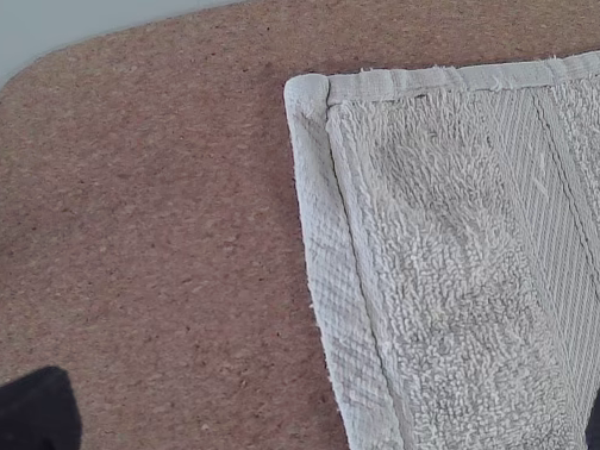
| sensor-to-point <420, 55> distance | 7.9in. |
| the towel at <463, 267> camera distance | 7.0in. |
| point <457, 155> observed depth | 7.5in. |
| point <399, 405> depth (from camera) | 6.6in. |
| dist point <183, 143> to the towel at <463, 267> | 3.5in. |
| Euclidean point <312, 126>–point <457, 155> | 1.7in. |
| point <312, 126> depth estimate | 7.5in. |
